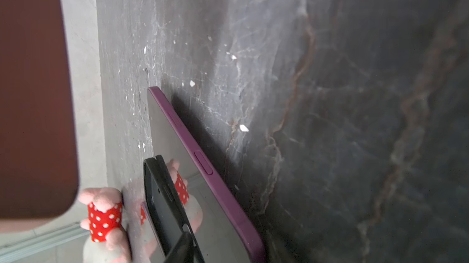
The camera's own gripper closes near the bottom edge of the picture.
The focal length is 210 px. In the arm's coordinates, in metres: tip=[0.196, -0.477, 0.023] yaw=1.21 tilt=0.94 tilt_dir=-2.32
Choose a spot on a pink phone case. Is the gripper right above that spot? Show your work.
Pink phone case: pixel (242, 224)
Going straight down, the gripper lands at: (228, 245)
Offset right in the picture ≈ 0.007 m
Offset up in the picture ≈ 0.012 m
Picture right, in the arm's axes = (cos(yaw), sin(yaw)) = (cos(1.21), sin(1.21)) = (0.353, 0.936)
Picture up, in the arm's axes = (-sin(yaw), cos(yaw)) = (-0.936, 0.353)
Move = offset right × picture right + offset up × picture up = 0.007 × (0.353, 0.936) + 0.012 × (-0.936, 0.353) = (-0.009, 0.011) m
New position = tip + move = (0.196, -0.477) + (-0.009, 0.011) = (0.187, -0.466) m
Length of the move = √((-0.009)² + 0.011²) = 0.014 m
Lined up (within 0.02 m)? 0.014 < 0.02, so yes
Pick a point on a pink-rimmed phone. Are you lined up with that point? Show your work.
Pink-rimmed phone: pixel (227, 238)
Going straight down, the gripper lands at: (228, 245)
Offset right in the picture ≈ -0.001 m
Offset up in the picture ≈ 0.003 m
Picture right, in the arm's axes = (cos(yaw), sin(yaw)) = (cos(1.21), sin(1.21)) = (0.353, 0.936)
Picture up, in the arm's axes = (-sin(yaw), cos(yaw)) = (-0.936, 0.353)
Move = offset right × picture right + offset up × picture up = -0.001 × (0.353, 0.936) + 0.003 × (-0.936, 0.353) = (-0.003, 0.000) m
New position = tip + move = (0.196, -0.477) + (-0.003, 0.000) = (0.193, -0.477) m
Length of the move = √((-0.003)² + 0.000²) = 0.003 m
Lined up (within 0.02 m)? 0.003 < 0.02, so yes
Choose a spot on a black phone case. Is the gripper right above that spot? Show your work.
Black phone case: pixel (155, 184)
Going straight down, the gripper lands at: (228, 245)
Offset right in the picture ≈ -0.119 m
Offset up in the picture ≈ -0.015 m, ignoring height (the point only appears above the landing spot because of the viewpoint)
Picture right, in the arm's axes = (cos(yaw), sin(yaw)) = (cos(1.21), sin(1.21)) = (0.353, 0.936)
Picture up, in the arm's axes = (-sin(yaw), cos(yaw)) = (-0.936, 0.353)
Move = offset right × picture right + offset up × picture up = -0.119 × (0.353, 0.936) + (-0.015) × (-0.936, 0.353) = (-0.028, -0.117) m
New position = tip + move = (0.196, -0.477) + (-0.028, -0.117) = (0.168, -0.594) m
Length of the move = √((-0.028)² + (-0.117)²) = 0.120 m
Lined up (within 0.02 m)? 0.120 ≥ 0.02, so no
